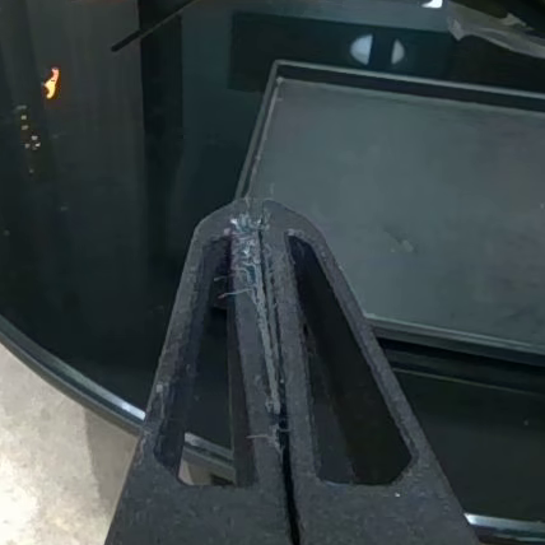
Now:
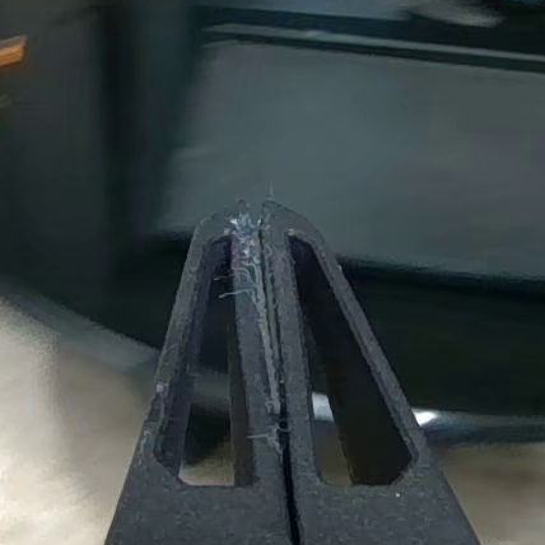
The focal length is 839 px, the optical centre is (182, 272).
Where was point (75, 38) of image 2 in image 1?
[122, 70]
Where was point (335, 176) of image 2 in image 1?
[397, 234]
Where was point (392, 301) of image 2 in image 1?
[459, 381]
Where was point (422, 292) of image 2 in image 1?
[492, 371]
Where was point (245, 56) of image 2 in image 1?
[301, 95]
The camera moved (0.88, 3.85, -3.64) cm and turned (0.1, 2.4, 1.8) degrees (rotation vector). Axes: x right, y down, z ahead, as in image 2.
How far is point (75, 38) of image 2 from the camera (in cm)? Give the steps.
Same point in image 1: (122, 70)
Lens distortion: small
Without the rotation = (122, 70) rotated by (-0.1, -2.4, -1.8) degrees = (80, 73)
Disparity in y = 73 - 38 = 35 px
Pixels from centre = 73 - 272 = -199 px
Depth = (focal length × move down - pixels from centre × move ahead) / disparity = (839 × 3.85 - (-199) × (-3.64)) / 35 = (3230.15 - 724.36) / 35 = 2505.79 / 35 = 71.6 cm
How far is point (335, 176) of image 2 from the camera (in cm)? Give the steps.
Same point in image 1: (397, 234)
Lens distortion: small
Without the rotation = (397, 234) rotated by (-0.1, -2.4, -1.8) degrees = (359, 230)
Disparity in y = 230 - 176 = 54 px
Pixels from centre = 230 - 272 = -42 px
Depth = (focal length × move down - pixels from centre × move ahead) / disparity = (839 × 3.85 - (-42) × (-3.64)) / 54 = (3230.15 - 152.88) / 54 = 3077.27 / 54 = 57.0 cm
